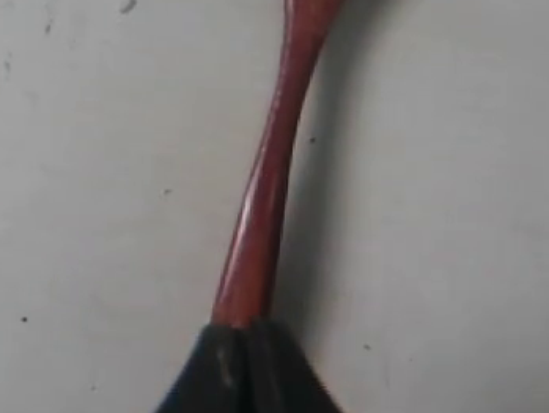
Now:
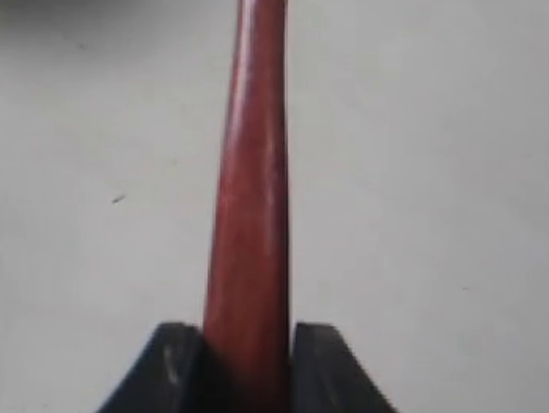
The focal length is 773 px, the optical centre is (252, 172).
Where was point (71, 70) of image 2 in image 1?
out of view
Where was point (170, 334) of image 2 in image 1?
on the gripper
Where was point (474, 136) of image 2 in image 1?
out of view
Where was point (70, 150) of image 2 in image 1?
out of view
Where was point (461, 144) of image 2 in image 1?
out of view
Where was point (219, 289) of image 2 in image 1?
moved
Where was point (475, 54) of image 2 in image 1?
out of view
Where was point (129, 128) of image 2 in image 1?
out of view
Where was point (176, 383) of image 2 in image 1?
on the gripper
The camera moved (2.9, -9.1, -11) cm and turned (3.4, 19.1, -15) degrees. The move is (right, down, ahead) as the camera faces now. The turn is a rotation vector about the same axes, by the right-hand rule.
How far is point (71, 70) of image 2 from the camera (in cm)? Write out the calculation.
In image 1: out of view, so can't triangulate
Depth by eye ~ 30.9 cm
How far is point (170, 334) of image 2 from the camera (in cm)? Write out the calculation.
In image 1: it moves with the camera, so can't triangulate
Depth by eye ~ 11.0 cm
